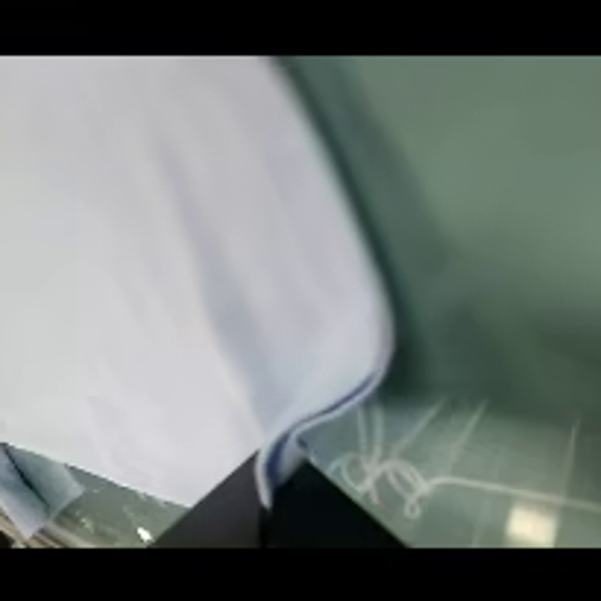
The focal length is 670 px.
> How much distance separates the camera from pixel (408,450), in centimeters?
Pixel (408,450) appears at a camera distance of 17.7 centimeters.
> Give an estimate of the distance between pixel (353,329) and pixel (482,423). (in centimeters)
Pixel (353,329) and pixel (482,423) sit about 3.7 centimeters from each other.
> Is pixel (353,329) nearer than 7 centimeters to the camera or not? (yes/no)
no
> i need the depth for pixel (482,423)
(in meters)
The estimated depth of pixel (482,423) from the camera is 0.154 meters.
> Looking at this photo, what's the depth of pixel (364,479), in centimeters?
Seen from the camera, pixel (364,479) lies at a depth of 19.9 centimeters.
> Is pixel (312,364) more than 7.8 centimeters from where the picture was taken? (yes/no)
yes
